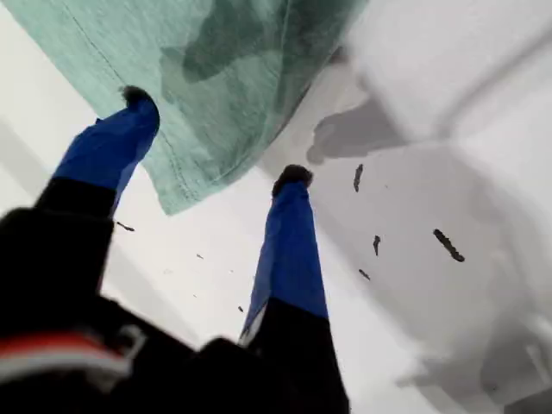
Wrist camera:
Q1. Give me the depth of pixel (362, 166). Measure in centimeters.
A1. About 15.3 centimeters from the camera.

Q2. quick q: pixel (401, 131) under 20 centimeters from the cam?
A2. yes

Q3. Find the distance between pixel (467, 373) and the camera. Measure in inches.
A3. Approximately 7.6 inches.

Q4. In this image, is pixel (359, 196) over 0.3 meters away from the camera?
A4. no

